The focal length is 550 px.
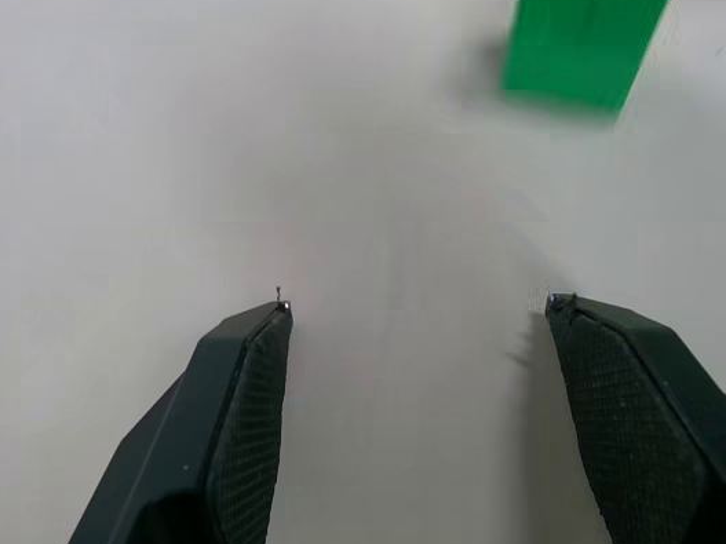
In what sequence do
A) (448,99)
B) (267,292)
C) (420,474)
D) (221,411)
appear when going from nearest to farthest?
(221,411) → (420,474) → (267,292) → (448,99)

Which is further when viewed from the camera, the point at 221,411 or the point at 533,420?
the point at 533,420

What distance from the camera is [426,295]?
112mm

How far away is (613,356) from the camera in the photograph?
0.076 metres

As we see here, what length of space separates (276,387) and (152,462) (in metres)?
0.036

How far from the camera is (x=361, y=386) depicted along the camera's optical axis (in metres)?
0.100

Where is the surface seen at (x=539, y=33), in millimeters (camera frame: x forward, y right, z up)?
(130, 42, 57)

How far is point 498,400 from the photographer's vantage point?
9.7cm

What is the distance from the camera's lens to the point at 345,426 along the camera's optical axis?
0.095 meters

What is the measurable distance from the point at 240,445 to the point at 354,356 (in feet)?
0.135

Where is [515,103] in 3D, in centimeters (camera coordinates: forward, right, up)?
(14.7, 4.1, 4.5)

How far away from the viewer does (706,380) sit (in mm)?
65

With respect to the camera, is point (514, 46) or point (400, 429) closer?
point (400, 429)

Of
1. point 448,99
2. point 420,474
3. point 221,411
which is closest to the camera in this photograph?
point 221,411

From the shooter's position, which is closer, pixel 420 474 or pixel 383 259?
pixel 420 474

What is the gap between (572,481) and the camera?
3.40 inches

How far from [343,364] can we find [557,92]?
92mm

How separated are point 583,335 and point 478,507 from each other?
3.4 cm

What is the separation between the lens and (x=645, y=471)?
0.065m

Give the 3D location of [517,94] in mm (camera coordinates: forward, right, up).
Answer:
(147, 42, 48)

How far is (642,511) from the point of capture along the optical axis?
0.066 meters

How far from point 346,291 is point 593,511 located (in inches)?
2.38
